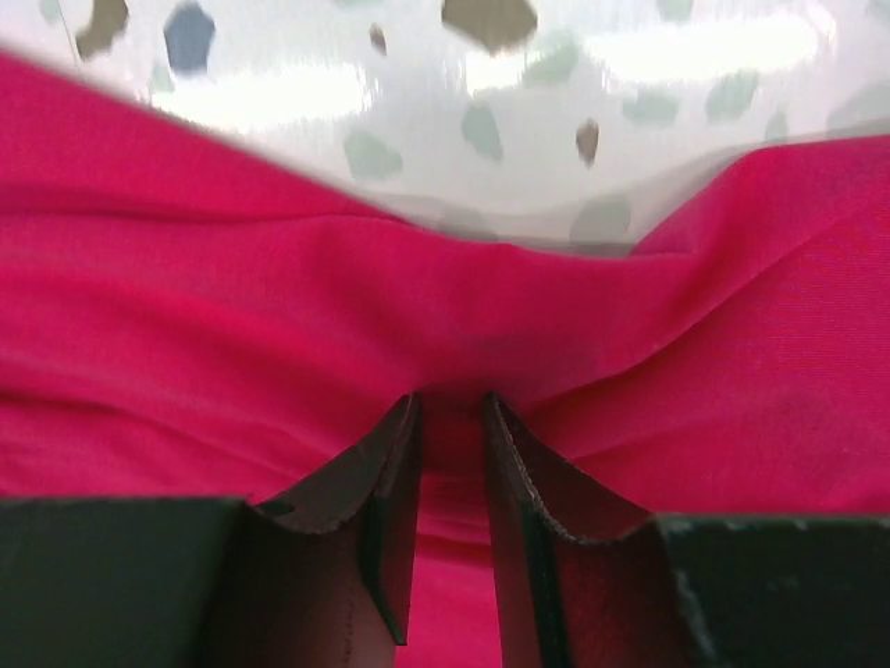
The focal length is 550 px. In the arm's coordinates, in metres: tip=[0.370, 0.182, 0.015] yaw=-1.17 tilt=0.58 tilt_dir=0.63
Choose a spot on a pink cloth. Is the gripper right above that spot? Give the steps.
Pink cloth: pixel (214, 319)
Where the gripper would land: (451, 408)
Error right in the picture ≈ -0.059 m
Error up in the picture ≈ 0.025 m
Picture right, in the arm's axes = (cos(yaw), sin(yaw)) = (cos(-1.17), sin(-1.17)) = (0.390, -0.921)
Picture up, in the arm's axes = (-sin(yaw), cos(yaw)) = (0.921, 0.390)
Move = error right × picture right + error up × picture up = -0.059 × (0.390, -0.921) + 0.025 × (0.921, 0.390) = (0.000, 0.064) m
Goal = tip + move = (0.370, 0.182) + (0.000, 0.064) = (0.370, 0.246) m
Distance to move = √(0.000² + 0.064²) = 0.064 m
Lined up (within 0.02 m)? 0.064 ≥ 0.02, so no
